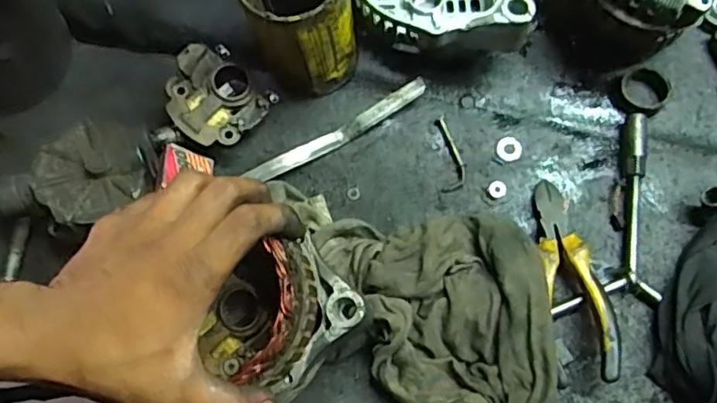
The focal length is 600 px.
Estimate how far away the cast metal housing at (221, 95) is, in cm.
47.2
